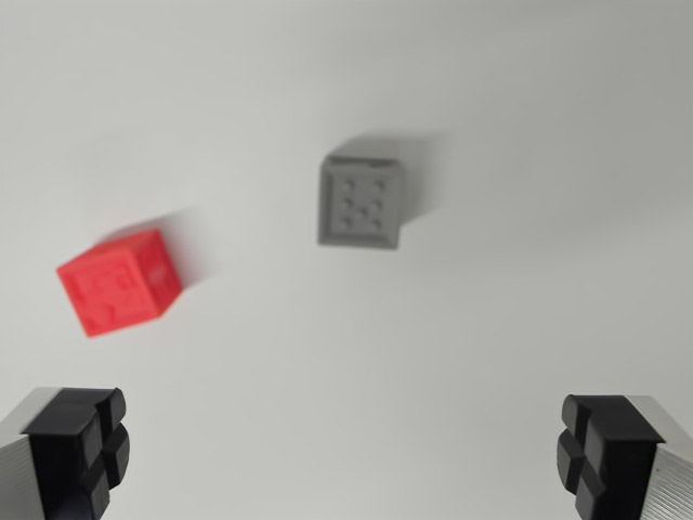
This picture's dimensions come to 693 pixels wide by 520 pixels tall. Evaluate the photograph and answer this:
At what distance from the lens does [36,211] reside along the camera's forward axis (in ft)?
1.366

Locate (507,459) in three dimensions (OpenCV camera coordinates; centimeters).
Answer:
(13.1, 17.0, 47.4)

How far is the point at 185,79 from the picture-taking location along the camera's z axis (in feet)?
1.270

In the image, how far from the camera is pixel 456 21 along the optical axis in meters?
0.374

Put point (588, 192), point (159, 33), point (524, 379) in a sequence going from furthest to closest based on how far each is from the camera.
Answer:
point (524, 379)
point (588, 192)
point (159, 33)

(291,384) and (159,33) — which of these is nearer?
(159,33)

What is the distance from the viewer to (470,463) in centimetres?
47.5

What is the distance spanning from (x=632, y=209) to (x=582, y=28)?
5.31 inches

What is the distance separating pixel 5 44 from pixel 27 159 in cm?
7.9

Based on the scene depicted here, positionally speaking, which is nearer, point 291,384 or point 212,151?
point 212,151

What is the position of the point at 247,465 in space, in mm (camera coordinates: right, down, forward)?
(-93, 177, 479)

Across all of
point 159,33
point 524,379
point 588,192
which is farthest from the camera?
point 524,379

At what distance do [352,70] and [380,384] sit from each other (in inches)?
9.68

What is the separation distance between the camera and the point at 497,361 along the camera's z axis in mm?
447

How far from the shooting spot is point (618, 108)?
0.389 meters

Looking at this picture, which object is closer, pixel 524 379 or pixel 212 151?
pixel 212 151

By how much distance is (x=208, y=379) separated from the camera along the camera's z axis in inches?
17.91

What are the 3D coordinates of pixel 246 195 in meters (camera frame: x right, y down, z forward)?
(-0.081, -0.049, 0.410)

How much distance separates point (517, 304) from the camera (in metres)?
0.432

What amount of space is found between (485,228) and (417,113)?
10.0cm

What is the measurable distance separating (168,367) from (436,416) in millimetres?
226

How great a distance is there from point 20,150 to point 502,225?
360mm

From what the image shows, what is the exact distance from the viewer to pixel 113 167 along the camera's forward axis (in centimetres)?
40.6
